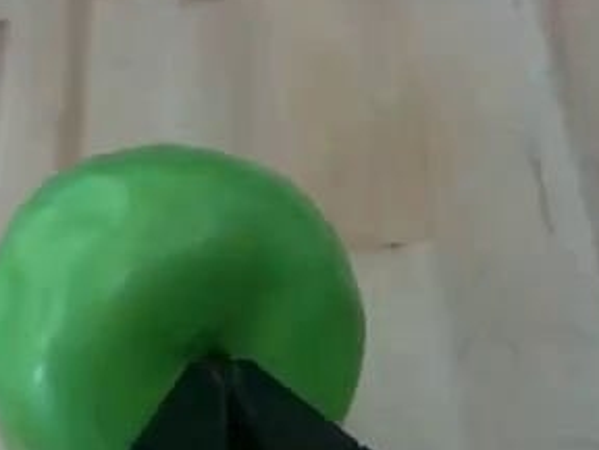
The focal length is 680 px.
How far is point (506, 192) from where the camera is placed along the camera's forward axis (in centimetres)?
23.8

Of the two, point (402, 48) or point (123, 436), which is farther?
point (402, 48)

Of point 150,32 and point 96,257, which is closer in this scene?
point 96,257

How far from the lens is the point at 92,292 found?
10.8cm

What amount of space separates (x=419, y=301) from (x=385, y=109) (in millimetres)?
74

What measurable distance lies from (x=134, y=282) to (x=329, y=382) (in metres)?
0.044

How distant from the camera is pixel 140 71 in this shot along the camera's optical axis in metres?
0.284

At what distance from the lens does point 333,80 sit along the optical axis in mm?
267

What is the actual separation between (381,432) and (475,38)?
0.146 m

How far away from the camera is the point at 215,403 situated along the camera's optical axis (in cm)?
8.6

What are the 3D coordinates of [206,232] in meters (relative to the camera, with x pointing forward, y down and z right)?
(0.115, 0.001, -0.016)

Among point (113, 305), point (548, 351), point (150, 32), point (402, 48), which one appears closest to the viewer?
point (113, 305)

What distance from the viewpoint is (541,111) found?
0.817ft

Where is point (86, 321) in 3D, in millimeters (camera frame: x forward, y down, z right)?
(107, 16, -35)

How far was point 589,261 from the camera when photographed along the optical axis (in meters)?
0.224

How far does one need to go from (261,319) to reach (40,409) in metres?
0.042

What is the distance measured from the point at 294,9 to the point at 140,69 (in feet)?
0.223

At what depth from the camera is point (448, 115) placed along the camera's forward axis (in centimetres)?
25.4

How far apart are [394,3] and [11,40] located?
0.173 meters

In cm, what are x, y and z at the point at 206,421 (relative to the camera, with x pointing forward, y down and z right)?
(7.9, 2.4, -1.1)

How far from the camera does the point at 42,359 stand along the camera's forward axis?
107 millimetres

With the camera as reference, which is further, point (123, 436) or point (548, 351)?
point (548, 351)

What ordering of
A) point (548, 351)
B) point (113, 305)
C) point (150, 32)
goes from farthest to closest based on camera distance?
1. point (150, 32)
2. point (548, 351)
3. point (113, 305)
